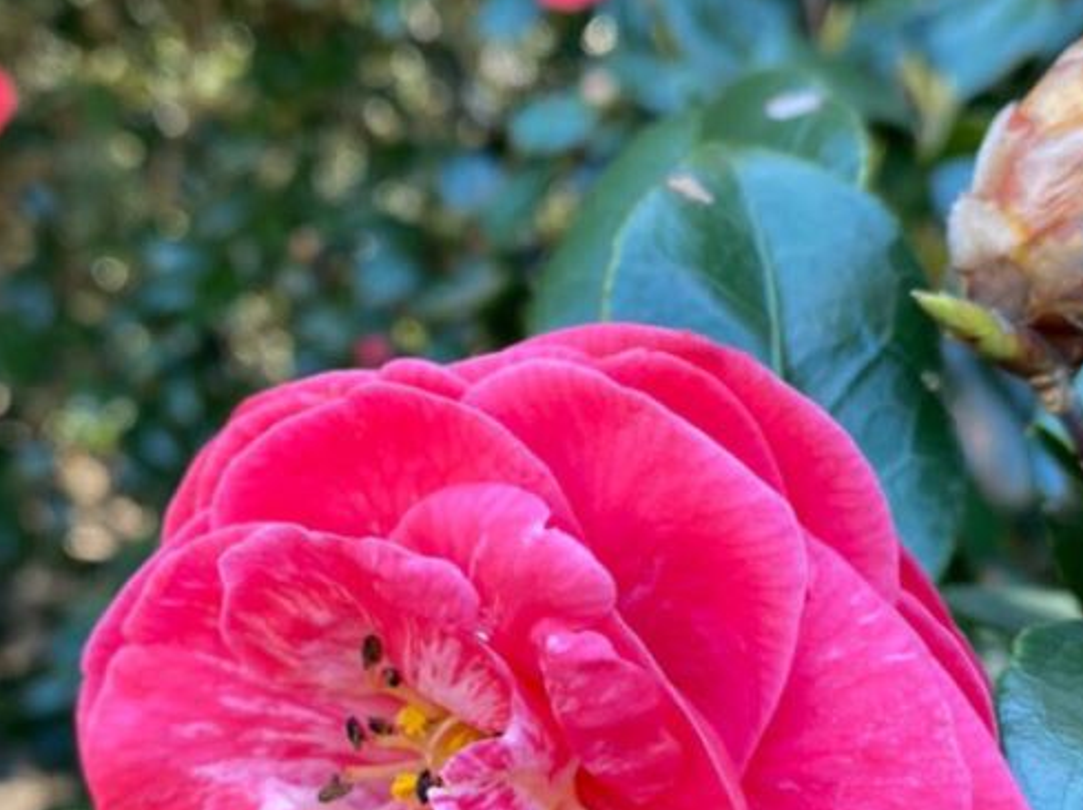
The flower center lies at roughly 8.0 inches from the camera.
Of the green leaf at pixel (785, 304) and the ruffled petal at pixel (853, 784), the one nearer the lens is the ruffled petal.
